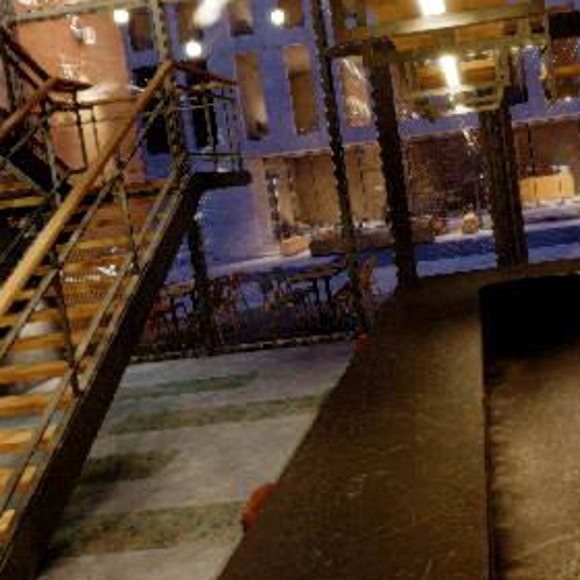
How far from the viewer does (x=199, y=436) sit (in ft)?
20.4

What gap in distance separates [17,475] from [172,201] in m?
2.89

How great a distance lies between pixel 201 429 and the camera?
6.38 metres

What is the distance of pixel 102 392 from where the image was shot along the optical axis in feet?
16.9

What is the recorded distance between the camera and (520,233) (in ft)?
25.4

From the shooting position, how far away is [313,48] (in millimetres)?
24620

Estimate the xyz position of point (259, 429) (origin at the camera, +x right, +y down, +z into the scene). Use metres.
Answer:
(-0.19, 1.17, 6.07)

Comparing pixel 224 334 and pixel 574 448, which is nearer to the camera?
pixel 574 448

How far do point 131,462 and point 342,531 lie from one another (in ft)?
14.8

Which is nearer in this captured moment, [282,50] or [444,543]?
[444,543]

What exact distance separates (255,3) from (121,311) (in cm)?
2232

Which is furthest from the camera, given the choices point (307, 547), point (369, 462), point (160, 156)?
point (160, 156)

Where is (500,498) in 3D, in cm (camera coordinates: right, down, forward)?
(79, 77, 246)

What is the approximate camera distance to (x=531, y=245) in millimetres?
16705

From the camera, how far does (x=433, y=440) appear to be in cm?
210

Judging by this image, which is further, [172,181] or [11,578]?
[172,181]

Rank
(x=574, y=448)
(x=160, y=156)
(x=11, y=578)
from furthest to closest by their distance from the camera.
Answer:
(x=160, y=156)
(x=11, y=578)
(x=574, y=448)

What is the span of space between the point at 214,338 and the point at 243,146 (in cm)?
1804

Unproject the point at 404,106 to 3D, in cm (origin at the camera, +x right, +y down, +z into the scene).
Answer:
(557, -886, 3071)

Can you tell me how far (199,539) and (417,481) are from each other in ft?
9.39

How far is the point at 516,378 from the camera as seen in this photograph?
365 cm

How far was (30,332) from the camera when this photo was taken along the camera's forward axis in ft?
30.1

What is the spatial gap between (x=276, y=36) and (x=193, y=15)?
31.7ft
